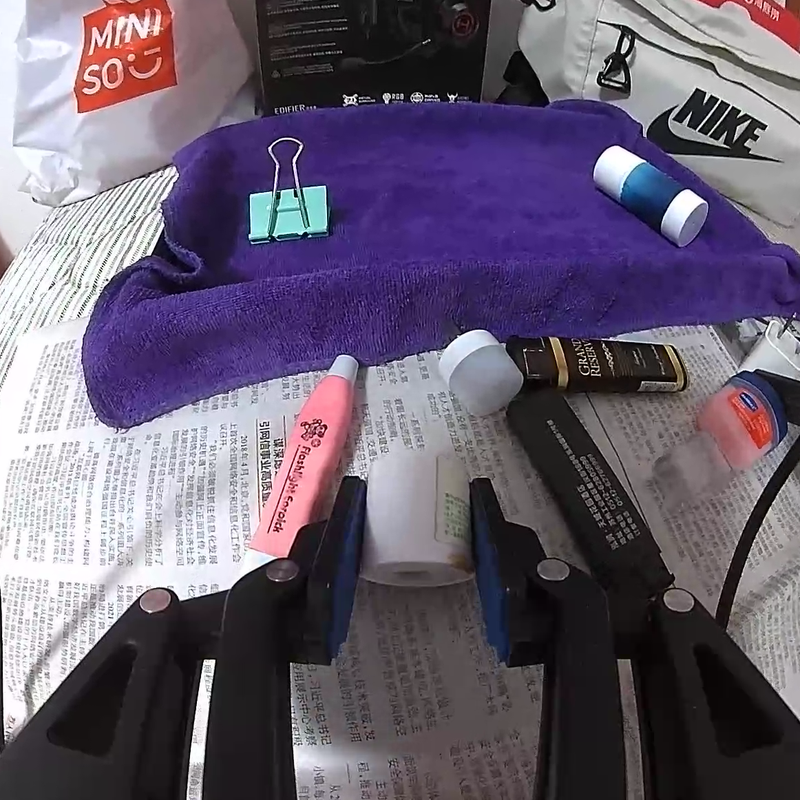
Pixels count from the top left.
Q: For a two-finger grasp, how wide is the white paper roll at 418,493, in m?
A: Approximately 0.026 m.
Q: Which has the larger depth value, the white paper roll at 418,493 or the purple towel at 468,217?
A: The purple towel.
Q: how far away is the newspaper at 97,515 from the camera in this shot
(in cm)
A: Approximately 11.4 cm.
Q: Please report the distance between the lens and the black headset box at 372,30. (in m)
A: Approximately 0.274 m.
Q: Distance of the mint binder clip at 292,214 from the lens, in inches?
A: Approximately 7.8 in.
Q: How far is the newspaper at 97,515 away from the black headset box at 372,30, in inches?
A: Approximately 15.7 in.
